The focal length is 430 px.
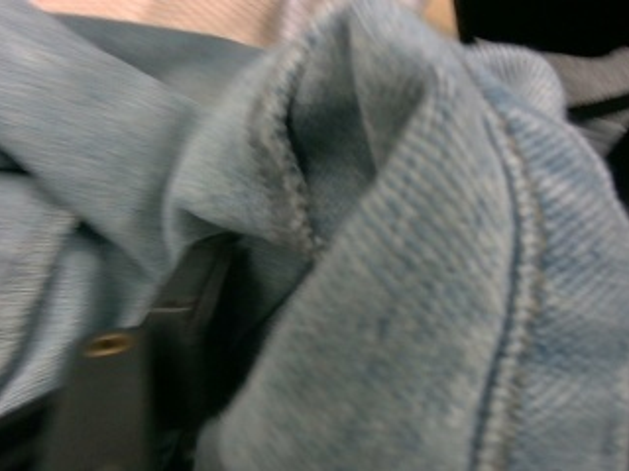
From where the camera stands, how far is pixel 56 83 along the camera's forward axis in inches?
5.24

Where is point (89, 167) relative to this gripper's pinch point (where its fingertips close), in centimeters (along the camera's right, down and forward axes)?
(-7.6, -2.9, 1.6)

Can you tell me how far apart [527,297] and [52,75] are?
14.8 cm

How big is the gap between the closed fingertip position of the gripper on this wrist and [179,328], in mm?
49

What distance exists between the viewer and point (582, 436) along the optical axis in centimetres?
5.7

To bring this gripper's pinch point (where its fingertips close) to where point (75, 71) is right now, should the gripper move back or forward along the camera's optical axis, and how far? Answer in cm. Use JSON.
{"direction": "forward", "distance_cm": 2.2}

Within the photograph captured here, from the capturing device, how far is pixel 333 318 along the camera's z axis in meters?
0.06

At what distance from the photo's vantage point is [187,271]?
0.09m

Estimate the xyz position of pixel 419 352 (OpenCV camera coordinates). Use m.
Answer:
(0.014, 0.016, 0.058)

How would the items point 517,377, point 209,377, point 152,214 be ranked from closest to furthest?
point 517,377, point 209,377, point 152,214

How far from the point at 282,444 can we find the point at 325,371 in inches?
0.48

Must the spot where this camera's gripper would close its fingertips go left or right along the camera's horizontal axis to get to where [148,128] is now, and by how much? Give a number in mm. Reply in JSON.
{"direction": "left", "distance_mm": 59}

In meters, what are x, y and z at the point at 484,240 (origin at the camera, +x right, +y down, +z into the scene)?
(0.023, 0.001, 0.058)

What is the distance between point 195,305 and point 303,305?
28mm

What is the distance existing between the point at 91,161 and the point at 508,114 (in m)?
0.12

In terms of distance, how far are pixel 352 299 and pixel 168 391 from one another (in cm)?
4.0

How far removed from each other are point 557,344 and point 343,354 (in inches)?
1.14

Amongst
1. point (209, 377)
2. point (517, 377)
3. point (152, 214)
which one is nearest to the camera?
point (517, 377)

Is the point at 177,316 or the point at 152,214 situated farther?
the point at 152,214

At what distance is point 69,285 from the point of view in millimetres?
135

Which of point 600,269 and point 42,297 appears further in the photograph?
point 42,297

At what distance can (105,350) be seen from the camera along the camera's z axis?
0.07 metres

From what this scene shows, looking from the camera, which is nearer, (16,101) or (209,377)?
(209,377)

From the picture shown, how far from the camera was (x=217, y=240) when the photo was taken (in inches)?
3.99

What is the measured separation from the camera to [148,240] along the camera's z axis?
0.13m

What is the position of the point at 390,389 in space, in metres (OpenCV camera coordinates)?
(0.010, 0.021, 0.059)

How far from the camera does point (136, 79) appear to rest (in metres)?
0.14
